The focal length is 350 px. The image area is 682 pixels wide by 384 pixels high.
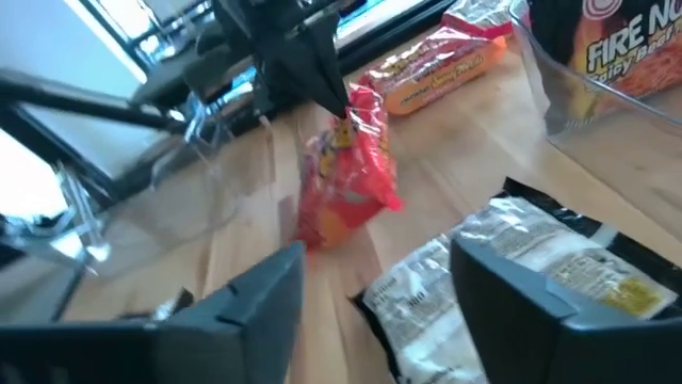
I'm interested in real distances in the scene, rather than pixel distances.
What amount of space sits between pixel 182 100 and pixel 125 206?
0.35 meters

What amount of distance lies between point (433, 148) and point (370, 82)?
0.464ft

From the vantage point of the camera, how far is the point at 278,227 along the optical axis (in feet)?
1.17

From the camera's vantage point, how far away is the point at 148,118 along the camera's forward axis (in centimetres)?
53.0

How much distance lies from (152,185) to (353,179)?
1.559 ft

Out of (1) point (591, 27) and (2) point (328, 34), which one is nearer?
(1) point (591, 27)

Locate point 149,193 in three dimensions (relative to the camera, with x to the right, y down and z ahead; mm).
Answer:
(-334, 1, 575)

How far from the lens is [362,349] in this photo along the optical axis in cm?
22.8

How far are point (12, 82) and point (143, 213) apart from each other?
0.794 feet

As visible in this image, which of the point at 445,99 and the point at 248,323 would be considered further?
the point at 445,99

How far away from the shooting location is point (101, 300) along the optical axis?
413mm

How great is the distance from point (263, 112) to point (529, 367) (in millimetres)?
530

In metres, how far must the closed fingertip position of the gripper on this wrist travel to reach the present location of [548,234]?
0.13

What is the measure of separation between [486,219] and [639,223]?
8.8cm

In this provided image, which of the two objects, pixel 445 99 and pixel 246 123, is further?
pixel 246 123

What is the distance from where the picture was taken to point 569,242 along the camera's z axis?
0.18m

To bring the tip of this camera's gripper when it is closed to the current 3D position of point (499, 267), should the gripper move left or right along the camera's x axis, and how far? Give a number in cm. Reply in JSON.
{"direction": "right", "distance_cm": 2.5}

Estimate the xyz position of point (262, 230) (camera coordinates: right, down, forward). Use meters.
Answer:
(-0.091, 0.040, 0.365)

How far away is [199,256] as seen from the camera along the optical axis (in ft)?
1.26

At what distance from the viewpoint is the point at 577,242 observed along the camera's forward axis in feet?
0.60

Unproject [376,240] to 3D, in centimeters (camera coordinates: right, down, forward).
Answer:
(2.3, 3.9, 28.7)

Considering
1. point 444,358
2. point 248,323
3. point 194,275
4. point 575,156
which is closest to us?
point 248,323

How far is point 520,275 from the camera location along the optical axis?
0.250 ft

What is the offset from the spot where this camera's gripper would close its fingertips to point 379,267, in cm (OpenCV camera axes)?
(1.4, 3.9, 15.8)

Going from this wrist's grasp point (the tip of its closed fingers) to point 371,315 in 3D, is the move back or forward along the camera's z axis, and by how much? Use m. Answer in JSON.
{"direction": "forward", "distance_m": 0.119}

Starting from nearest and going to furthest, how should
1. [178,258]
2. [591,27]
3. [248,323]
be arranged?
[248,323]
[591,27]
[178,258]

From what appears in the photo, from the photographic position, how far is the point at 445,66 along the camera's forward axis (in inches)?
14.41
